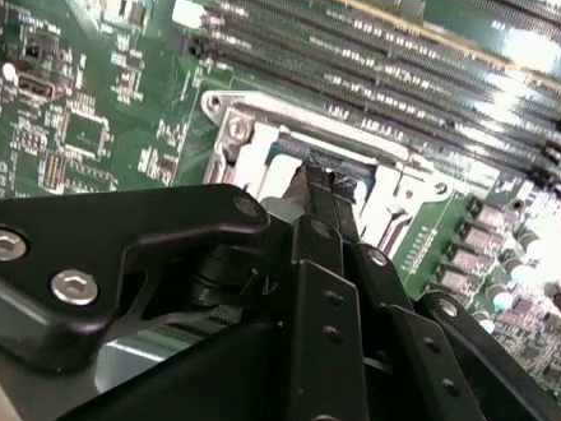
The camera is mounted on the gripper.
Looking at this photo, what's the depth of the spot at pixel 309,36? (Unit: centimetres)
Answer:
Somewhere near 17.9 centimetres.
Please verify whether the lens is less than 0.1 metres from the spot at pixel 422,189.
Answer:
No.
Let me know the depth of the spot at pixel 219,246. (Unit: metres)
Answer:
Close to 0.104 metres.
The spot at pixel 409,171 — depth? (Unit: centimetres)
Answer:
About 19.6 centimetres from the camera.
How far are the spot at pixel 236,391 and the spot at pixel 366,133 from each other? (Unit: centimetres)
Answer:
That's roughly 13.7 centimetres.
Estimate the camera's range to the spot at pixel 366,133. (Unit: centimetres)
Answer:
The spot at pixel 366,133 sits about 19.1 centimetres away.
